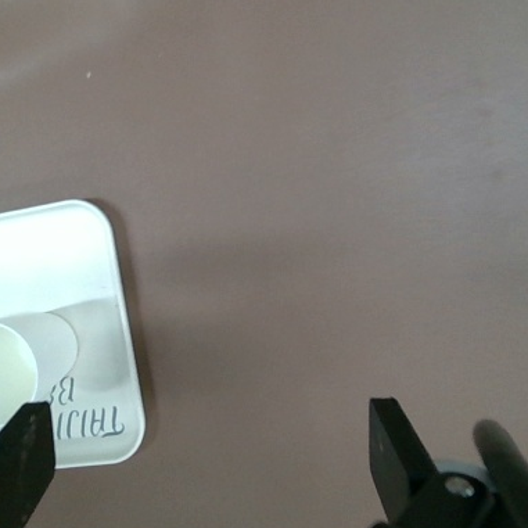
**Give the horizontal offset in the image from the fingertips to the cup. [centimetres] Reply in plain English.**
18.8 cm to the left to line up with the cup.

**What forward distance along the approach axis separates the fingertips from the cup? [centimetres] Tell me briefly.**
27.1 cm from the fingertips.

